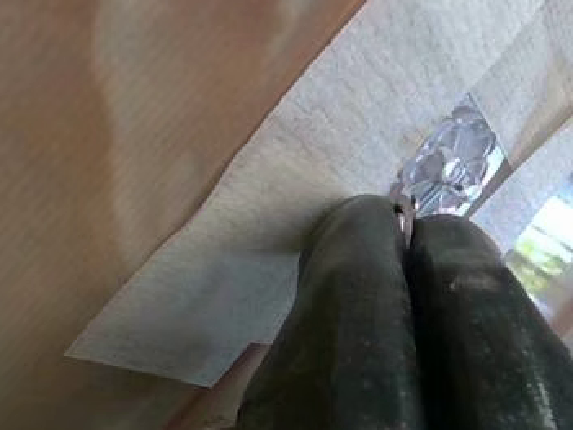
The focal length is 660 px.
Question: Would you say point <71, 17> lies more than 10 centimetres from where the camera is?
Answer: nope

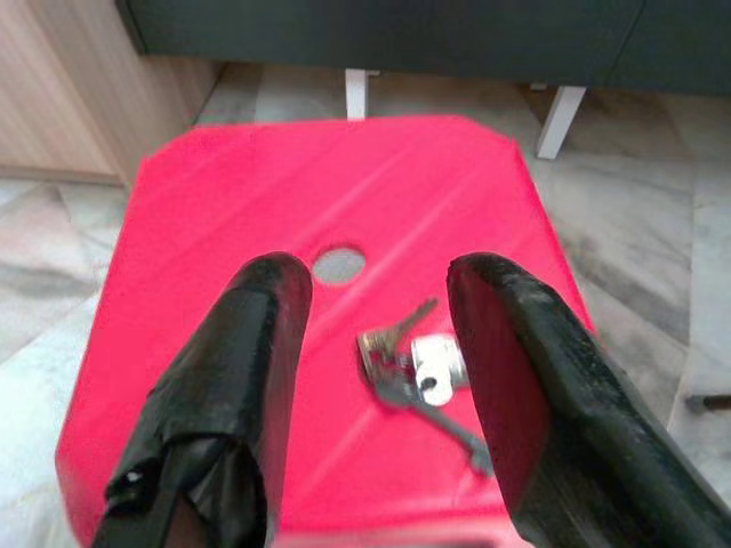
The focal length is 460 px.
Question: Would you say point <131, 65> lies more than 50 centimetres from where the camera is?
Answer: yep

